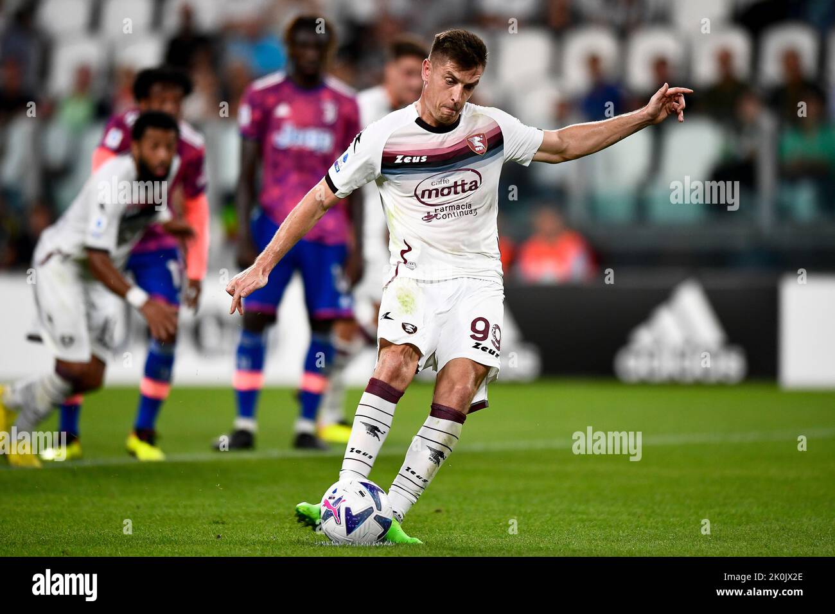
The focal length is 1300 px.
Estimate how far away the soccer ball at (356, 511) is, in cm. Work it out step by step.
Endpoints: (319, 510), (392, 510)
Physical span ≈ 28.9 cm
Span in pixels = 392 − 319 = 73 px
Depth = focal length × physical span ÷ span in pixels = 1300 × 28.9 ÷ 73 = 514.7 cm
